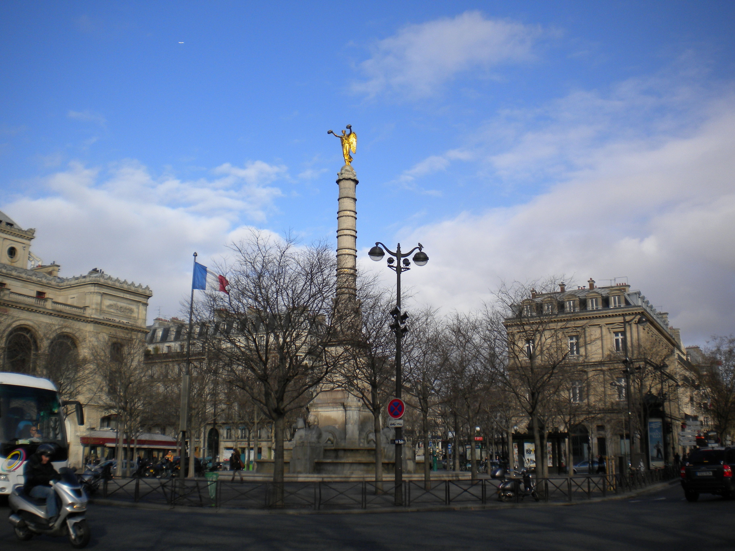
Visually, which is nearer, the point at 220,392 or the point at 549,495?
the point at 549,495

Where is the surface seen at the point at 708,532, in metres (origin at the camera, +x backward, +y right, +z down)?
(-12.47, 6.76, 5.10)

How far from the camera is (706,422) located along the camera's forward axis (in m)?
71.6

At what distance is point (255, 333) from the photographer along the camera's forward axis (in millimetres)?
20781

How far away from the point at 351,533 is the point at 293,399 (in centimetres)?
897

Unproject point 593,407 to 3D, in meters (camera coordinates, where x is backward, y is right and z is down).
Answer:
(-46.56, 16.75, 9.79)

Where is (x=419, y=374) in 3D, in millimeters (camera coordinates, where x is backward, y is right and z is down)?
(-32938, 2748, 5195)

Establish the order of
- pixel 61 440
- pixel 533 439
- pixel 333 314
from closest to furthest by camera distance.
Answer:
1. pixel 61 440
2. pixel 333 314
3. pixel 533 439

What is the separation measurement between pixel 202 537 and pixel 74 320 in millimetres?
55234

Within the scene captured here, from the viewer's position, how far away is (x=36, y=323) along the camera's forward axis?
57.6 m

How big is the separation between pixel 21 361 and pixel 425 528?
159ft

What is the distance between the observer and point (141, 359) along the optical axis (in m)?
46.6

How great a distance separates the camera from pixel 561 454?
50.2 metres

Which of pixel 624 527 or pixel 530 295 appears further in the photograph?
pixel 530 295

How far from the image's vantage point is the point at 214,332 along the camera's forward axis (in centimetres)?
2205

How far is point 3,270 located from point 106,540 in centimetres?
5998

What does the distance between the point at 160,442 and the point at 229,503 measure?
1577 inches

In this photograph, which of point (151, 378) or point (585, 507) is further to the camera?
point (151, 378)

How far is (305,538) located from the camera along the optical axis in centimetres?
1187

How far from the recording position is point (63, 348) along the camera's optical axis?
44719 mm

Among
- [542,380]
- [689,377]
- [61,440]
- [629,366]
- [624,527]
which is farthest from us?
[689,377]

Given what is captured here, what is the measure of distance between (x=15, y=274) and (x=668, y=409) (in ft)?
211

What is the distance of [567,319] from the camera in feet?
96.3
